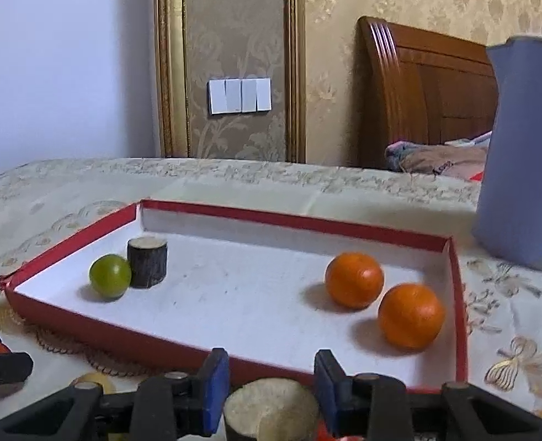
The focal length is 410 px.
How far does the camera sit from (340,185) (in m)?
0.573

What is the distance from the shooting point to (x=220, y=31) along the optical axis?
979 mm

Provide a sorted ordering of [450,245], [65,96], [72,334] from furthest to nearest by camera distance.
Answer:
[65,96]
[450,245]
[72,334]

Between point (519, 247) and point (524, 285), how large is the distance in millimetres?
55

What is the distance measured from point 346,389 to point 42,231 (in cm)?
45.5

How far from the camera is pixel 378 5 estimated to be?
3.965ft

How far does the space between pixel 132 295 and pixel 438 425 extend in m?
0.275

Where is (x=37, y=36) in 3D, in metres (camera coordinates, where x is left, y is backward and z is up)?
(0.580, -0.839, 0.474)

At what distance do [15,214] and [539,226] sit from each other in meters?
0.642

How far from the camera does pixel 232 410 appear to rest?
11.2cm

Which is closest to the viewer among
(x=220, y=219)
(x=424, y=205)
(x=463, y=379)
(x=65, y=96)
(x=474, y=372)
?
(x=463, y=379)

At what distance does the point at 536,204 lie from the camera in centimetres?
33.9

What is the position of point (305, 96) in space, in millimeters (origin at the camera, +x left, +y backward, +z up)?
(-97, -1138, 353)

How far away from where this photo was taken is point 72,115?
951 millimetres

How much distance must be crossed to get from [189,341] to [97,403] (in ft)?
0.608

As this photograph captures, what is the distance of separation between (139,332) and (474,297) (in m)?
0.256

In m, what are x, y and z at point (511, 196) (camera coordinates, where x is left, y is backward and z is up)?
(-0.239, -0.361, 0.028)

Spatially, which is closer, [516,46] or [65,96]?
[516,46]

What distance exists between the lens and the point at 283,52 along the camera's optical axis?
42.39 inches

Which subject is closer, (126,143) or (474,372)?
(474,372)

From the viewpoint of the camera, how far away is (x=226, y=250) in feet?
1.255

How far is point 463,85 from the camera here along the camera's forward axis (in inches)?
53.20
